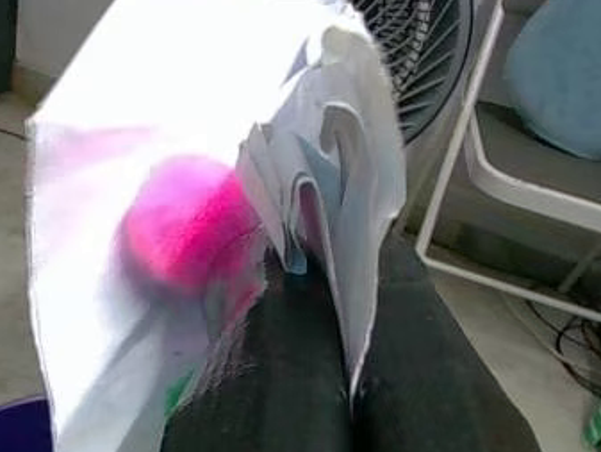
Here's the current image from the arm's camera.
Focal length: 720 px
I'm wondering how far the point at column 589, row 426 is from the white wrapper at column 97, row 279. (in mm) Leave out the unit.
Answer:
1244
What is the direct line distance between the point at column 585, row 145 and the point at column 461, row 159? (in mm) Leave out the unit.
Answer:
289
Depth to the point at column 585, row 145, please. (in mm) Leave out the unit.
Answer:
1211
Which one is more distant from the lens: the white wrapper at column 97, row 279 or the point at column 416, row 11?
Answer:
point at column 416, row 11
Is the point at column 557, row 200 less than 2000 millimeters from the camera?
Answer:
yes
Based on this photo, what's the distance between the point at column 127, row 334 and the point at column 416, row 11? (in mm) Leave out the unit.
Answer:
500
